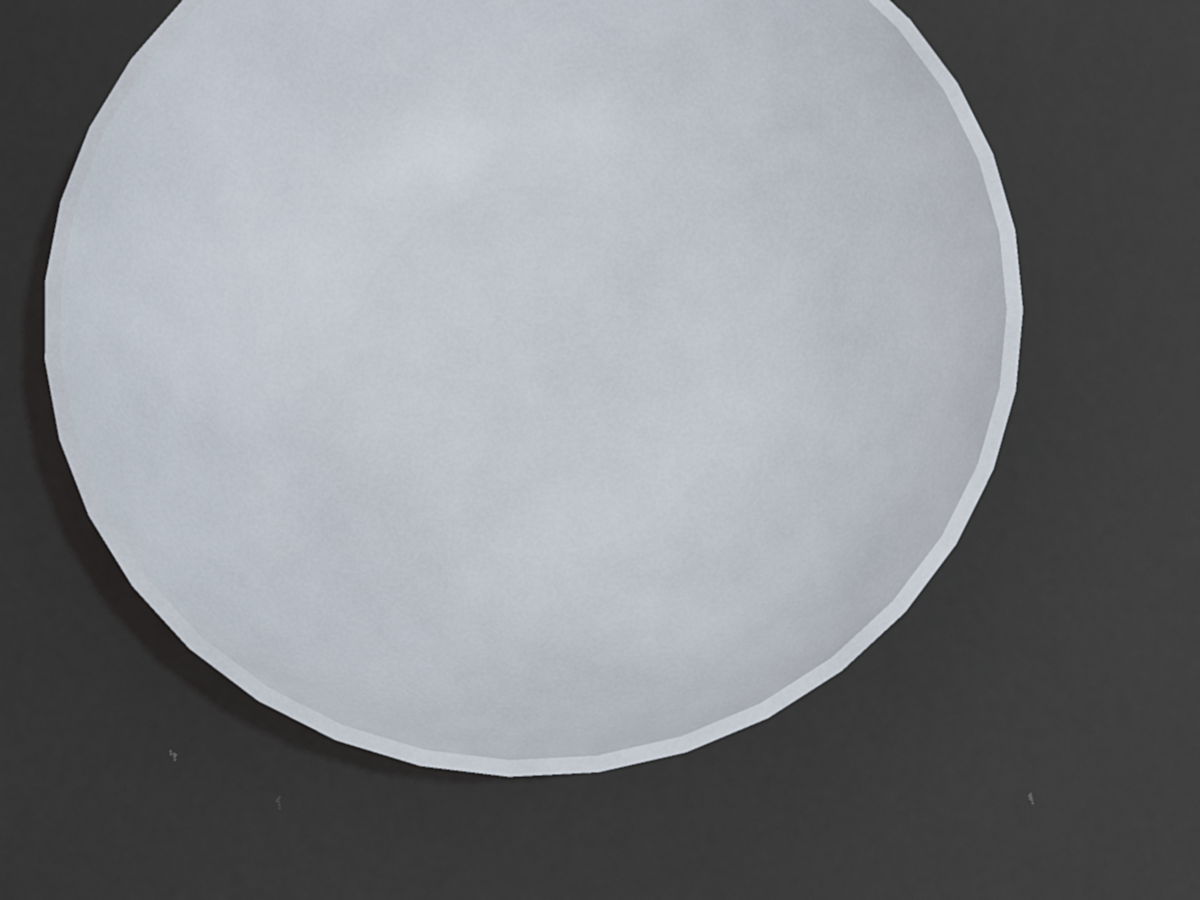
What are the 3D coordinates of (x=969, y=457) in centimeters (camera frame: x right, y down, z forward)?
(7.0, 0.1, 57.9)

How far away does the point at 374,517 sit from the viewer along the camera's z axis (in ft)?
2.020

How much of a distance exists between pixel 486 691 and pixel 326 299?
0.309 feet

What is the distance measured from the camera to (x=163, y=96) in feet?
1.995

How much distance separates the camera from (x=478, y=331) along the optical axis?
0.628 metres

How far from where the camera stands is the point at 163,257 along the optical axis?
0.612 metres

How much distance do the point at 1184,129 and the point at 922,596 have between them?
0.382 feet

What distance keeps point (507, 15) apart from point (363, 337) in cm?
7.3

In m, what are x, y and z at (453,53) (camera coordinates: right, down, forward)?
(-0.030, -0.082, 0.634)

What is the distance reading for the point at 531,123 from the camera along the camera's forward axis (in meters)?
0.640

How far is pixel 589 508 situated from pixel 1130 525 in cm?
10.9

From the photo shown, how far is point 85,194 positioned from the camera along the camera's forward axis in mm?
595

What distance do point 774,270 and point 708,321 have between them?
1.7 centimetres

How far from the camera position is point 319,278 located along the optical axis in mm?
631

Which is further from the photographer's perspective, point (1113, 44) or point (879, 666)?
point (1113, 44)

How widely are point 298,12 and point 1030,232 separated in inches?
6.19

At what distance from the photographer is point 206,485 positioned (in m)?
0.603

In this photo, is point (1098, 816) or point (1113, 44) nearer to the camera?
point (1098, 816)

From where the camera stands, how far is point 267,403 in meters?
0.620

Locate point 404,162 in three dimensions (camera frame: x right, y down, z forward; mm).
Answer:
(-41, -60, 637)
